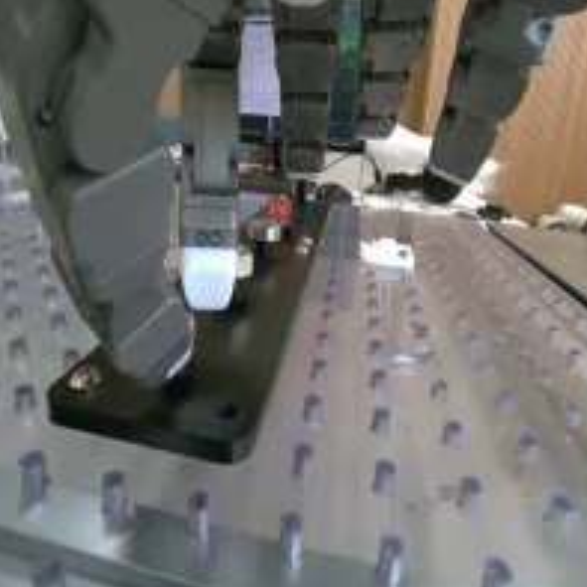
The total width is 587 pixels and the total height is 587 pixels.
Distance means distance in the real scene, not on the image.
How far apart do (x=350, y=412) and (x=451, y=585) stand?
0.193 feet

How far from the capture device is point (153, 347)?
0.327ft

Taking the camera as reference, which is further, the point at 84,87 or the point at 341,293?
the point at 341,293

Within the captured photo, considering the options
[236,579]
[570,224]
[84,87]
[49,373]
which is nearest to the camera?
[84,87]

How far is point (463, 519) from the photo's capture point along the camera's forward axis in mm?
113

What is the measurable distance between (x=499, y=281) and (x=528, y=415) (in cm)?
16.0

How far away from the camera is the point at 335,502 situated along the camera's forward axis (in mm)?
115

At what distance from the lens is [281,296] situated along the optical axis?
216mm

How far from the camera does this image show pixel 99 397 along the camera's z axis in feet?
0.425

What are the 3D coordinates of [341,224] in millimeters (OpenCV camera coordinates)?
(49, -53, 420)

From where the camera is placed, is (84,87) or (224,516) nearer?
(84,87)

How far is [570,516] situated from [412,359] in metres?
0.078

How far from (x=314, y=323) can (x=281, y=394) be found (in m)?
0.061

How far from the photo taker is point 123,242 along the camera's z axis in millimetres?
78

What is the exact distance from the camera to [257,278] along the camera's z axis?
0.236 meters

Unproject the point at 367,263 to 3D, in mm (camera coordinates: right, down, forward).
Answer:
(56, -17, 309)

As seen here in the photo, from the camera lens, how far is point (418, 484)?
0.404 feet

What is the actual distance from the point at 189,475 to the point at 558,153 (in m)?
2.989

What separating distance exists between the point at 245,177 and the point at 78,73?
108.1 cm

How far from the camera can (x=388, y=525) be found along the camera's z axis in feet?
0.359

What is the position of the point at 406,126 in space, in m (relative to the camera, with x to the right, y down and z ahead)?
(0.759, -0.845, 2.734)

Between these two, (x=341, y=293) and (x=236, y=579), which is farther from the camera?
(x=341, y=293)

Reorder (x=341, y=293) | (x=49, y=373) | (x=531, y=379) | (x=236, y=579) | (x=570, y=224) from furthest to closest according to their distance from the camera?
(x=570, y=224), (x=341, y=293), (x=531, y=379), (x=49, y=373), (x=236, y=579)
